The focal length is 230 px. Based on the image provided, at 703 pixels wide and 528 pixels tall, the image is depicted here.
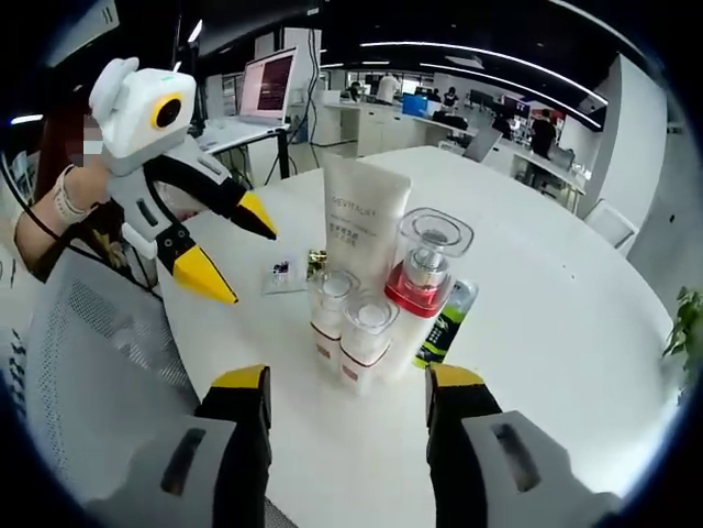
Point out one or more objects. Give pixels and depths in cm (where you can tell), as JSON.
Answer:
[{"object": "red band", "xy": [413, 298]}, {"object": "tall white tube", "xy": [366, 226], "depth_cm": 13.3}, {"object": "green-blue sachet", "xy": [448, 319], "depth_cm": 26.1}]

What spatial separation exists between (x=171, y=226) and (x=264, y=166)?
6.239ft

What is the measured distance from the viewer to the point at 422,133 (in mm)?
2267

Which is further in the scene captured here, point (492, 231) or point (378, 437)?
point (492, 231)

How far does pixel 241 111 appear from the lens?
0.645 meters

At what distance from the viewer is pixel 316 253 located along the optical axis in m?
0.348

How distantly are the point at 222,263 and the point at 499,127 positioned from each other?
140.94 inches

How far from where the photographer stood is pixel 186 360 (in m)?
0.205

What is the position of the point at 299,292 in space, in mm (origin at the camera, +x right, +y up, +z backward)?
(-63, -35, -293)

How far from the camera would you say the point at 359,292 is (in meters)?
0.143

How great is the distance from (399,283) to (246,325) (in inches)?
7.84

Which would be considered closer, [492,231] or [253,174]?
[492,231]

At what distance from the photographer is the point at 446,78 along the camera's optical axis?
3.653 metres

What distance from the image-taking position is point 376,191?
0.120 metres

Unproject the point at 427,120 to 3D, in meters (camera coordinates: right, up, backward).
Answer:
(0.839, 1.522, -2.011)

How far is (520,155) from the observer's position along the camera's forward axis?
1.527m

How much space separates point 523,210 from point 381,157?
1.641ft

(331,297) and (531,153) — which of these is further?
(531,153)
